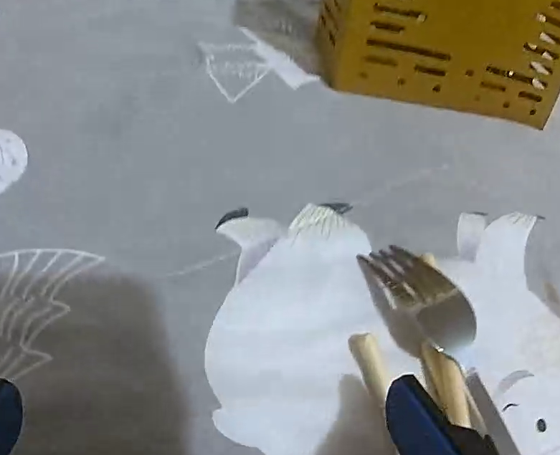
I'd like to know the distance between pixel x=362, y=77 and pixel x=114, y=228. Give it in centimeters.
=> 15.7 centimeters
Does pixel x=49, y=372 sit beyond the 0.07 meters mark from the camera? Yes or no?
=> yes
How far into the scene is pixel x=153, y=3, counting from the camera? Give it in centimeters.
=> 28.7 centimeters
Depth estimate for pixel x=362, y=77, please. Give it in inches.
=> 9.2 inches
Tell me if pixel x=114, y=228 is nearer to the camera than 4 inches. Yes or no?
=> no
